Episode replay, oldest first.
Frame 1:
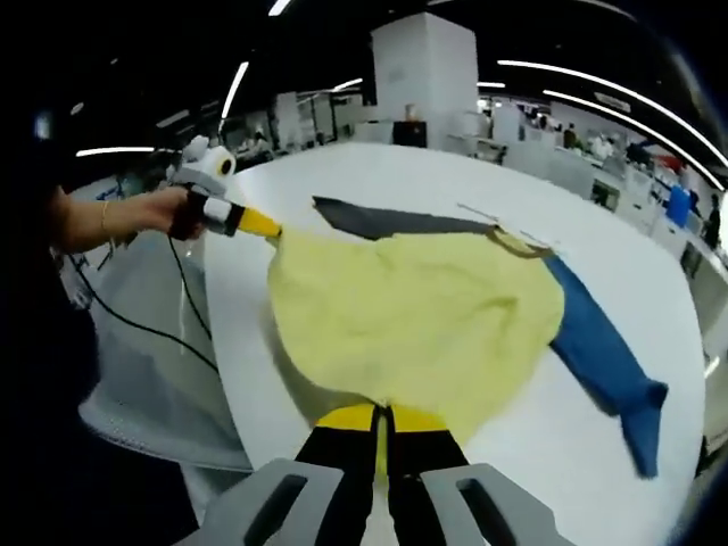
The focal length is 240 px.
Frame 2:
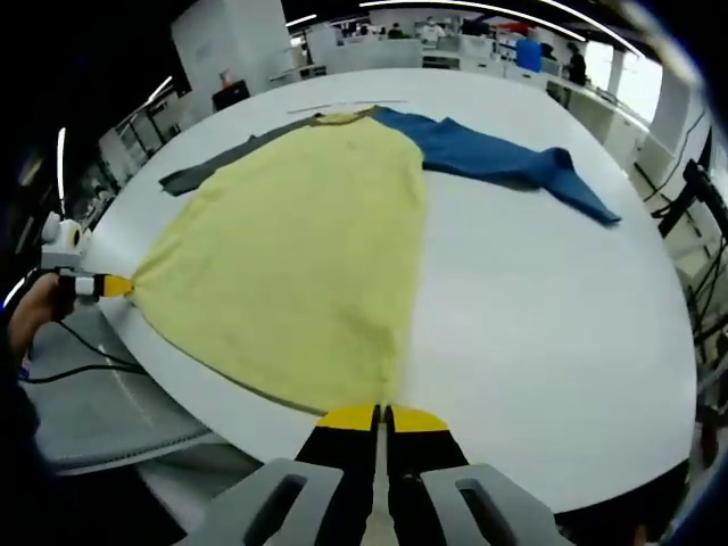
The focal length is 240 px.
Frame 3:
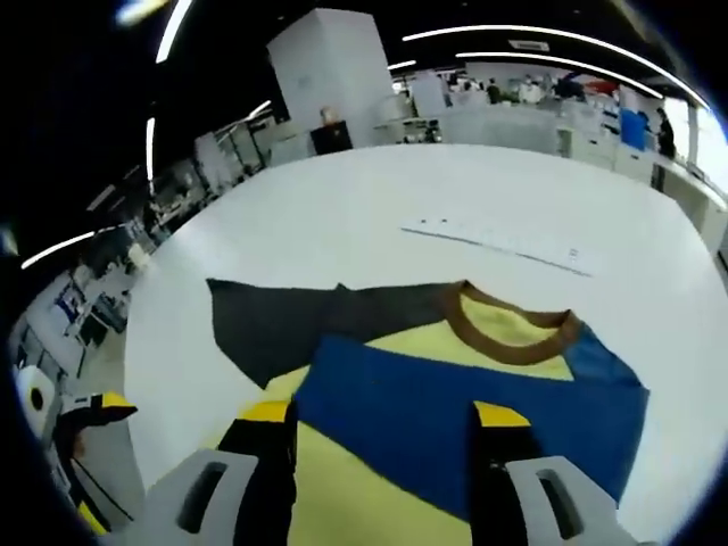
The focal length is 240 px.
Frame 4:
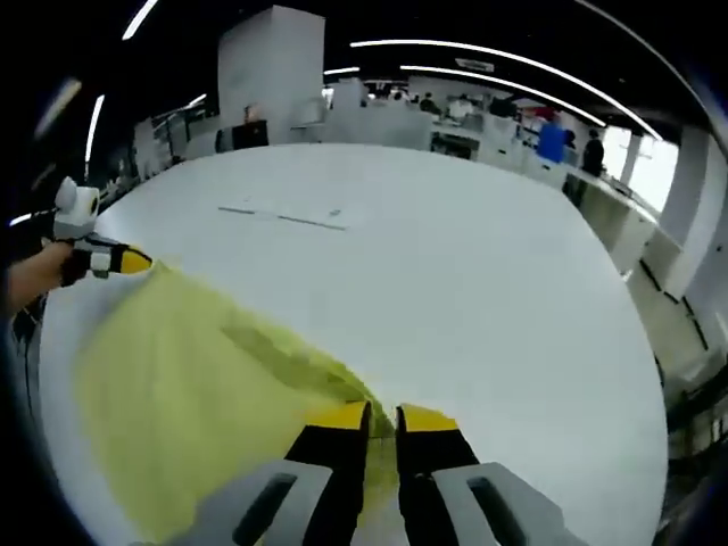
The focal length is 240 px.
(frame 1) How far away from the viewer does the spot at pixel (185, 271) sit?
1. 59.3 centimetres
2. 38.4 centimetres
2.
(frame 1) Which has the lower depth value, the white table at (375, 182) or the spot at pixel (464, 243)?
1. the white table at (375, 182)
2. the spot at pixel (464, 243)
2.
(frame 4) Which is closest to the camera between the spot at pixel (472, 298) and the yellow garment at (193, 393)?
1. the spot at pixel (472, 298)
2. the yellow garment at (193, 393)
2.
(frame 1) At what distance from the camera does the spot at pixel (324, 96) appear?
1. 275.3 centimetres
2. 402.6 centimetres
2.
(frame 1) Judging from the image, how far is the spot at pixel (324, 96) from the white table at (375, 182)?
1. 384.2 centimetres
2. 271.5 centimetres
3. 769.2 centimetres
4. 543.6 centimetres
4.
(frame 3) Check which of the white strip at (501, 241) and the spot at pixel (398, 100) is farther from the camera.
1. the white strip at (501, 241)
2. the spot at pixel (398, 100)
2.
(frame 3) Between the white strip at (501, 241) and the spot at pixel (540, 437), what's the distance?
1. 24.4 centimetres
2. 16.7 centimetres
1.
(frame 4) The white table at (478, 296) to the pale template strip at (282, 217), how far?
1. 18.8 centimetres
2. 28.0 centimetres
2.
